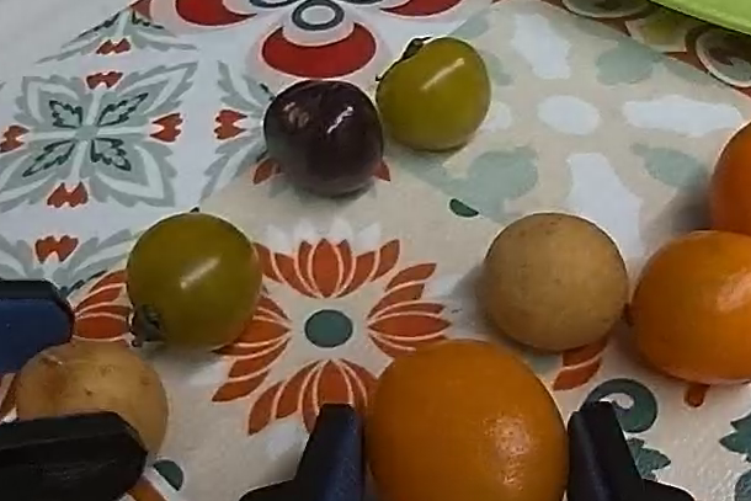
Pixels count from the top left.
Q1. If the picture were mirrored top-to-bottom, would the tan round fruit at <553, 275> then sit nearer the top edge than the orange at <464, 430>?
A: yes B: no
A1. B

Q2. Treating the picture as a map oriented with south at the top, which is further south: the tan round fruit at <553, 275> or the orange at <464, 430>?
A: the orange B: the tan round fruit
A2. B

